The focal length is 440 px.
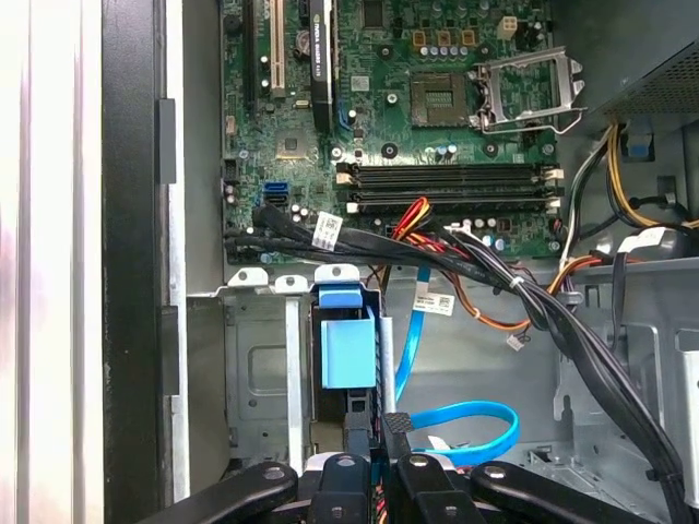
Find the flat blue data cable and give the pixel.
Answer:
[505,441]

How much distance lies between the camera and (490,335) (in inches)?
12.91

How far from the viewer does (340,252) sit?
9.65 inches

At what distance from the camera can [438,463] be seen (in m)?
0.116

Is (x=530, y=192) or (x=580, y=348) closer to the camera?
(x=580, y=348)

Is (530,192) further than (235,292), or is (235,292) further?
(530,192)

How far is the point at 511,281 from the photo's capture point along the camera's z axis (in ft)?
0.809

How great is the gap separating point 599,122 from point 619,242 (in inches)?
3.56

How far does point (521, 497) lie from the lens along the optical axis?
99 mm

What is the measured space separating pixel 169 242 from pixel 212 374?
0.475 feet

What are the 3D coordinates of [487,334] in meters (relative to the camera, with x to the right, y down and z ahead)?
(0.107, 0.051, 0.328)

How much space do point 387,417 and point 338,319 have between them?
0.041 metres

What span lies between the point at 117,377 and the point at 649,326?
0.257 m

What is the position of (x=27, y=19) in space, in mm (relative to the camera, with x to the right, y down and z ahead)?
(-245, -190, 330)

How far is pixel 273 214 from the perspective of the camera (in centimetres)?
25.7

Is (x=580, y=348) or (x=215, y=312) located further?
(x=215, y=312)

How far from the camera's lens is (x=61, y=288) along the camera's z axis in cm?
32.1

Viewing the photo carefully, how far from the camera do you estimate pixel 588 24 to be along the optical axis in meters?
0.289
